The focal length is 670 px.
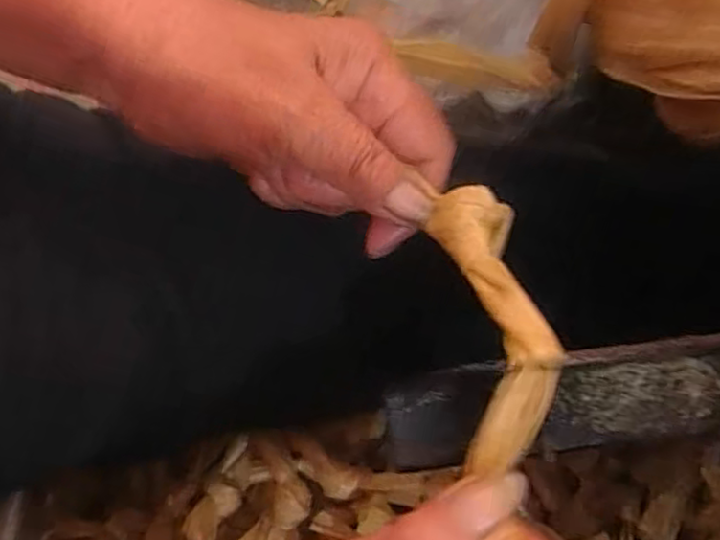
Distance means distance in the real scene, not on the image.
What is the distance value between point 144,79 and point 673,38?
169 mm

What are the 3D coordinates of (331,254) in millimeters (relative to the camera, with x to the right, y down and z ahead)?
(-13, -7, 302)

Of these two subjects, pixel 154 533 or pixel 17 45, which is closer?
pixel 17 45

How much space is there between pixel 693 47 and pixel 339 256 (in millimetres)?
161

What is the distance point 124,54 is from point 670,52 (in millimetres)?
175

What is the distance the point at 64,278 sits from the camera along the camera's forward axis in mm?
286

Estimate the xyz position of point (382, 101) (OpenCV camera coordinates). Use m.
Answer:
(0.008, -0.057, 0.227)

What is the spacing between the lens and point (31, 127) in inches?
12.37

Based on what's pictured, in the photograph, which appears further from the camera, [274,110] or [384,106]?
[384,106]

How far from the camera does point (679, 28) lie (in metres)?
0.208

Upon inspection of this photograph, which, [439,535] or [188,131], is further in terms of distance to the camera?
[188,131]

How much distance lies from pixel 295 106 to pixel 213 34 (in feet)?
0.116

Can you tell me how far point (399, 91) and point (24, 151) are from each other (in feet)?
0.603

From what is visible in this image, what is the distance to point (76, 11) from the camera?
0.712 feet

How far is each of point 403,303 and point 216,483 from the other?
173 millimetres

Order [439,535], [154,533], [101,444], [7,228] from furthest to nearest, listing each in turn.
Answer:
[154,533] → [101,444] → [7,228] → [439,535]

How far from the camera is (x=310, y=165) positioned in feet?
0.724

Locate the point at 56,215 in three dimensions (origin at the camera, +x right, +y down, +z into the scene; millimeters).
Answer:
(-130, -23, 287)

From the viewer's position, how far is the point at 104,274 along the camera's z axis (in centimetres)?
29.0

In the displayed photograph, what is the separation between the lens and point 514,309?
196 mm

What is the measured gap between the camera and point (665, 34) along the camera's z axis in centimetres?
21.3

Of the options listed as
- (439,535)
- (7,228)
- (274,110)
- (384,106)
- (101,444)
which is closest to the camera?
(439,535)

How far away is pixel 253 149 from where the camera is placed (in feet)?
0.712
